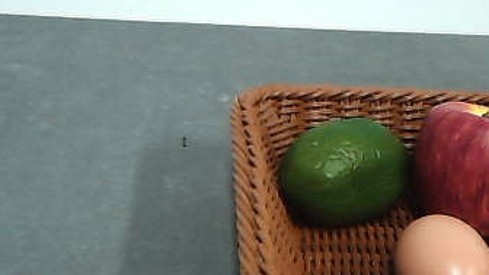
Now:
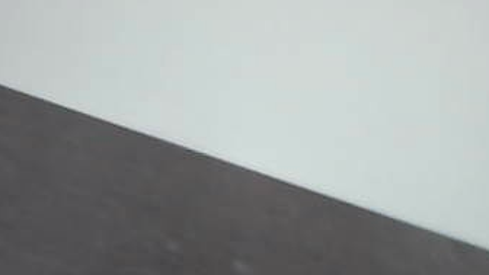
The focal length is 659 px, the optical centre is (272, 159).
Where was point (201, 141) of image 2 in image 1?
[224, 12]
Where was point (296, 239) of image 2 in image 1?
[352, 69]
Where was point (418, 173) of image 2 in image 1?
out of view
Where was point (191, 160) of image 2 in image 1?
[220, 33]
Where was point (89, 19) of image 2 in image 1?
out of view
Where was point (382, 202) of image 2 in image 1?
[431, 20]
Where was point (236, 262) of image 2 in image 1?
hidden
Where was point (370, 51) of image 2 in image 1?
out of view
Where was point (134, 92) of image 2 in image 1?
out of view
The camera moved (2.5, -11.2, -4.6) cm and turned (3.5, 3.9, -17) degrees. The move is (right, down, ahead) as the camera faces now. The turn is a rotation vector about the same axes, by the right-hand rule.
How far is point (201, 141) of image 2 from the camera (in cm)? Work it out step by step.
Match in image 1: (224, 12)
Lens distortion: small
Corrected for the turn = (224, 12) rotated by (-3.5, -3.9, 17) degrees = (219, 38)
Disparity in y = 38 − 141 = -103 px
Pixels from centre = 38 − 159 = -121 px
Depth = (focal length × move down − pixels from centre × move ahead) / disparity = (659 × (-11.2) − (-121) × (-4.6)) / (-103) = (-7380.8 − 556.6) / (-103) = -7937.4 / (-103) = 77.1 cm
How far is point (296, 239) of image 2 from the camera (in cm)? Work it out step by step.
Match in image 1: (352, 69)
Lens distortion: small
Corrected for the turn = (352, 69) rotated by (-3.5, -3.9, 17) degrees = (324, 130)
Disparity in y = 130 − 239 = -109 px
Pixels from centre = 130 − 159 = -29 px
Depth = (focal length × move down − pixels from centre × move ahead) / disparity = (659 × (-11.2) − (-29) × (-4.6)) / (-109) = (-7380.8 − 133.4) / (-109) = -7514.2 / (-109) = 68.9 cm
